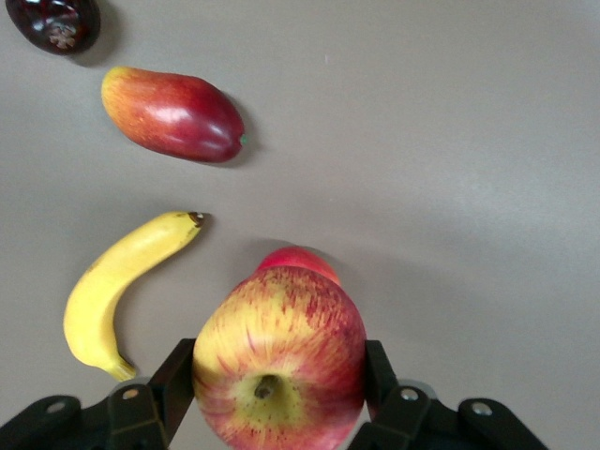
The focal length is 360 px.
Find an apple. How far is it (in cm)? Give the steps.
Location: (277, 365)
Edge pixels: (194, 348), (364, 348)
Apparent span = 364 - 194 = 170 px
True span: about 6.3 cm
Distance = focal length * true span / apparent span = 360 * 6.3 / 170 = 13.3 cm
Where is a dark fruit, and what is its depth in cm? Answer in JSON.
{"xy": [61, 27], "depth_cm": 27.8}
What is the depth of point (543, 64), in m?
0.322
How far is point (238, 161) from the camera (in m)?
0.338
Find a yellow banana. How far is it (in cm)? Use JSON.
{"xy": [170, 232], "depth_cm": 31.4}
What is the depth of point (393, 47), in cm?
32.0
